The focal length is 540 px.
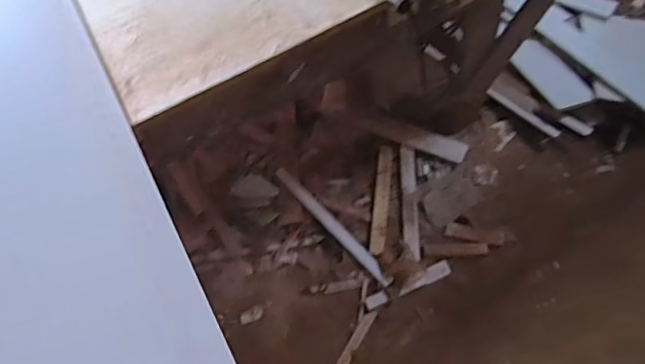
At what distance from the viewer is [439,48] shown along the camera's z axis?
78.85 inches

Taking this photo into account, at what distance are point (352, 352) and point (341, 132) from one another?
2.549 feet

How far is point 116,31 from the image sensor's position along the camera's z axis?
43.61 inches

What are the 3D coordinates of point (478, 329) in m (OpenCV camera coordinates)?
(0.454, 0.432, 1.588)

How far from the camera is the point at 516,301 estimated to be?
1.611 metres

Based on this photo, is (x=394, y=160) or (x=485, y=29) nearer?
(x=485, y=29)

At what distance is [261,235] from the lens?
5.846 feet

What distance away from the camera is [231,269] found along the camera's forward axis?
5.799ft

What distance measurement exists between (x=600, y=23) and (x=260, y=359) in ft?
5.928

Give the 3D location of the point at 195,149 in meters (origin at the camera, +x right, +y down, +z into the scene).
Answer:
(-0.450, -0.114, 1.929)

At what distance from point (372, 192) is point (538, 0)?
0.799 metres

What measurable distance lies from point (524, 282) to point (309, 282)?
2.147 ft

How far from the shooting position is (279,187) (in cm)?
183.0

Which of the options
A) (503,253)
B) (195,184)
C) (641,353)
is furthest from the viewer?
(195,184)

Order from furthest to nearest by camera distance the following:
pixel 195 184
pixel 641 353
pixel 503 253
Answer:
pixel 195 184 > pixel 503 253 > pixel 641 353

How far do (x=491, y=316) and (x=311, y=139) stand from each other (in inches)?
33.41

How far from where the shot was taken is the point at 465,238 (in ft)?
5.683

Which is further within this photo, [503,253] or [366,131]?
[366,131]

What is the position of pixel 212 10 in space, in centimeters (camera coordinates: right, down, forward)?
(-22.6, -35.4, 112.0)

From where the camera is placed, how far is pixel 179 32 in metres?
1.092

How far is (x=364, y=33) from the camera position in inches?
52.07

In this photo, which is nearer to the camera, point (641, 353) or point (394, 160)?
point (641, 353)

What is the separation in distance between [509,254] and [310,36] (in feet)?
3.226
